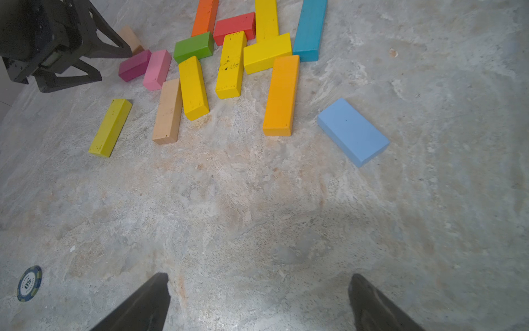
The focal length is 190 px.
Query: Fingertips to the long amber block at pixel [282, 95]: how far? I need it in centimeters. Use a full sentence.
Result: The separation between the fingertips and the long amber block at pixel [282, 95] measures 17.4 cm.
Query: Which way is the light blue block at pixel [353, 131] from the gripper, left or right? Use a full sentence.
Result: Relative to the end effector, the light blue block at pixel [353, 131] falls on the right.
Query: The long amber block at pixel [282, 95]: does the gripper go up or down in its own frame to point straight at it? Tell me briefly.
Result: Move up.
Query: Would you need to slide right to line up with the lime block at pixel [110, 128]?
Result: no
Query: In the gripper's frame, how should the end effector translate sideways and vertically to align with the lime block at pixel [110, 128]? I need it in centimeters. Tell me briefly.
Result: Move the gripper 22.4 cm left and 2.2 cm up.
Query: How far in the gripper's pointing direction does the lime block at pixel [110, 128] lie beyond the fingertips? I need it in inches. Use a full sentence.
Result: The remaining forward travel before the fingers are even with the lime block at pixel [110, 128] is 8.5 in.
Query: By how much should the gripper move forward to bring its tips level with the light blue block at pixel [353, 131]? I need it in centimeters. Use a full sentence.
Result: Looking down the gripper's axis, the fingertips are behind the light blue block at pixel [353, 131] by 10.6 cm.
